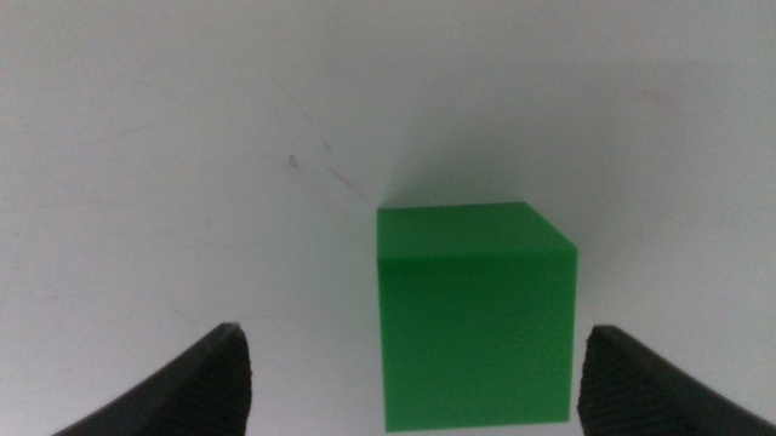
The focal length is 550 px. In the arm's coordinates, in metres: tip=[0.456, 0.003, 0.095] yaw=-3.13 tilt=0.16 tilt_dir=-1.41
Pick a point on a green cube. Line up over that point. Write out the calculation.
Green cube: at (458, 284)
Where the gripper would land: (416, 319)
Error right in the picture ≈ 0.011 m
Error up in the picture ≈ 0.010 m
Picture right, in the arm's axes = (cos(yaw), sin(yaw)) = (cos(-3.13), sin(-3.13)) = (-1.000, -0.012)
Picture up, in the arm's axes = (-sin(yaw), cos(yaw)) = (0.012, -1.000)
Move = error right · picture right + error up · picture up = 0.011 · (-1.000, -0.012) + 0.010 · (0.012, -1.000) = (-0.011, -0.010) m
Target = tip + move = (0.456, 0.003) + (-0.011, -0.010) = (0.445, -0.007) m
Distance to move = √((-0.011)² + (-0.010)²) = 0.015 m
Lined up already (within 0.02 m)? 0.015 < 0.02, so yes
